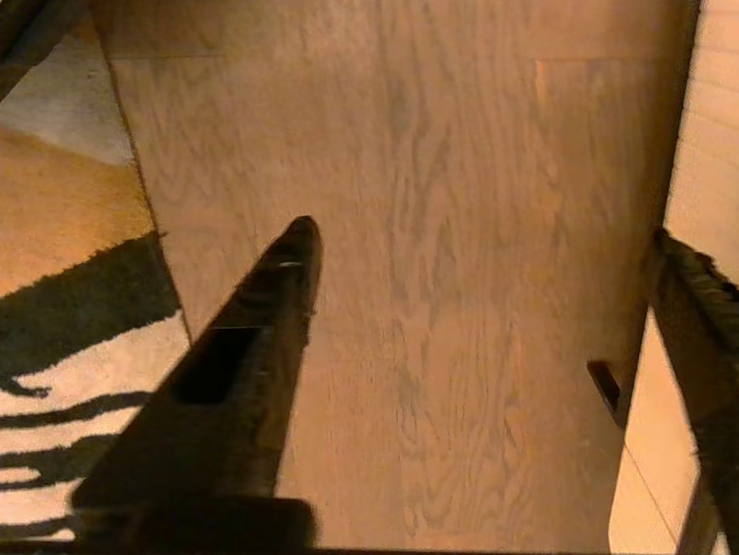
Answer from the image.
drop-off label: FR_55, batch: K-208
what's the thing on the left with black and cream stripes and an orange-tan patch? a patterned rug
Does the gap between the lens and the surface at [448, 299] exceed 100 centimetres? No.
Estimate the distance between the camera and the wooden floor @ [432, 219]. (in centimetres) 54.2 centimetres.
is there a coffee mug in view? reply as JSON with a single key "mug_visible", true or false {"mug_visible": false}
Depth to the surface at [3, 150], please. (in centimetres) 51.8 centimetres.
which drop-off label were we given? The drop-off label is FR_55.
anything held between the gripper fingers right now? No, the gripper is open and holding nothing.
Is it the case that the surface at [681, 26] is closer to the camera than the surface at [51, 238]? Yes.
